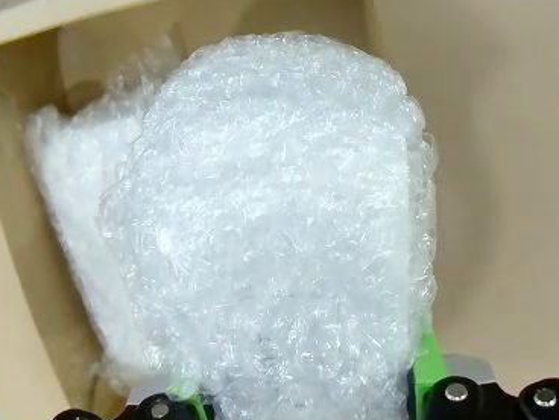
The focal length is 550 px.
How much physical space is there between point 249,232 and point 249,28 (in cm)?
19.8

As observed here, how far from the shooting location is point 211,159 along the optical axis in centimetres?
11.1

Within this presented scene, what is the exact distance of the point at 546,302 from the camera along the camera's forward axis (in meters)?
0.305

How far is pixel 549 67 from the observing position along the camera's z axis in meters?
0.262

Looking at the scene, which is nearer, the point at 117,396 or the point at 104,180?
the point at 104,180

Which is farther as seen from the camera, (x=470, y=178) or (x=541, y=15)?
(x=470, y=178)

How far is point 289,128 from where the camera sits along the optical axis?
0.110 metres

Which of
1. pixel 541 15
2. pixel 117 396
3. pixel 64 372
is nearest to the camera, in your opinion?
pixel 541 15

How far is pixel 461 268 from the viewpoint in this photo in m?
0.307

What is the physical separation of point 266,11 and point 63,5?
0.111 metres

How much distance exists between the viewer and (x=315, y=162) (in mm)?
107

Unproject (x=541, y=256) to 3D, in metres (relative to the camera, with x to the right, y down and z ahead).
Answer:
(0.152, 0.029, 0.297)

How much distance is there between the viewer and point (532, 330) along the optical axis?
12.33 inches

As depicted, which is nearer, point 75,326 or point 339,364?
point 339,364

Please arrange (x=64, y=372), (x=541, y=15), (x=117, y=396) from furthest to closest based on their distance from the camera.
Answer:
1. (x=117, y=396)
2. (x=64, y=372)
3. (x=541, y=15)

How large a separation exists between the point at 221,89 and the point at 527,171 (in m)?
0.221

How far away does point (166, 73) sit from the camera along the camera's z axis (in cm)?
25.6

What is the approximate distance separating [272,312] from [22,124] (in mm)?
209

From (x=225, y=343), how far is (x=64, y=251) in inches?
7.69

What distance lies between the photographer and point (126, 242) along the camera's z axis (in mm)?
115

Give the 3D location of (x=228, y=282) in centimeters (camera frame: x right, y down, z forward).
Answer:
(-1.0, 1.4, 11.0)

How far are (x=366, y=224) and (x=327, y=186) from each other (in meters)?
0.011

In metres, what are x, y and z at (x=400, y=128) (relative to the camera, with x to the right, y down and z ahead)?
(0.024, -0.016, 0.108)
